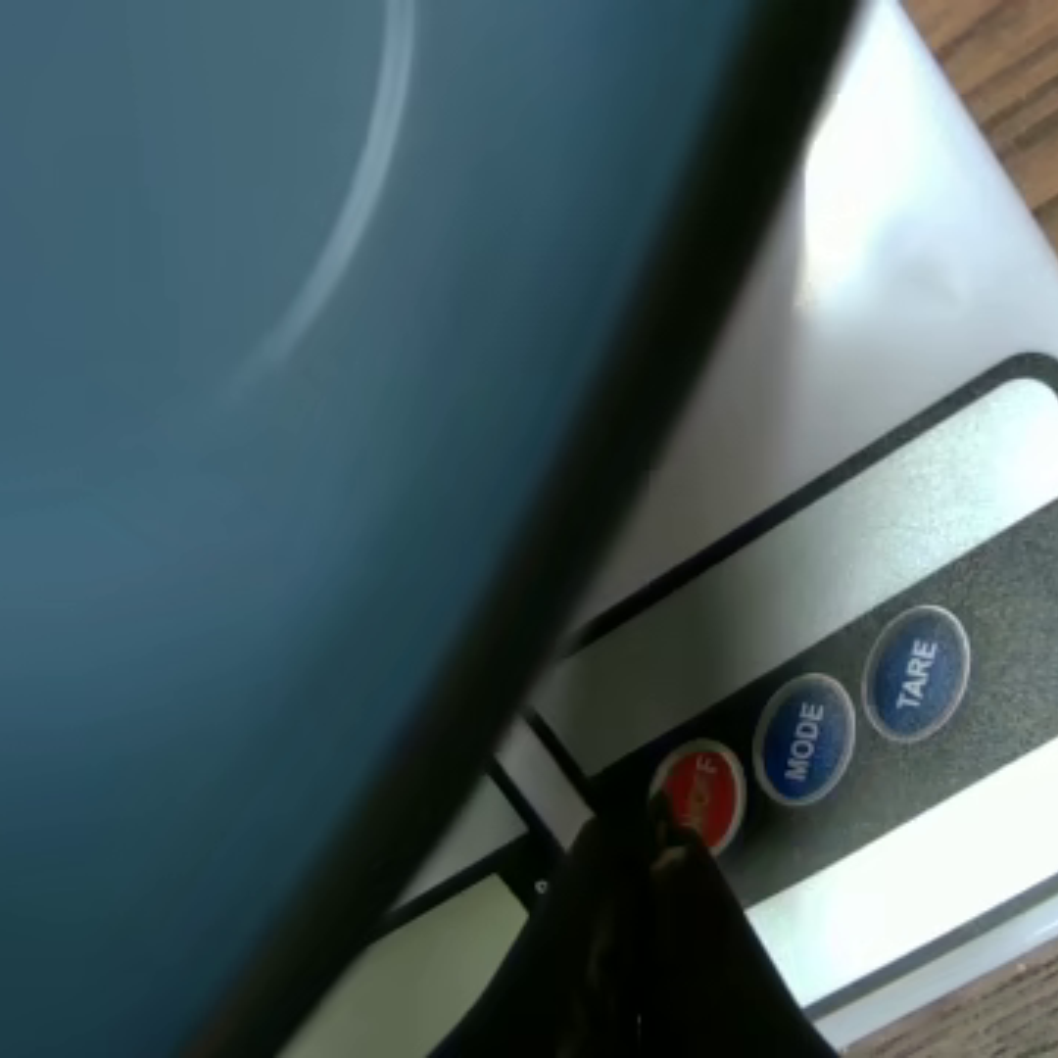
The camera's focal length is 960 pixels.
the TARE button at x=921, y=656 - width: 1.1cm
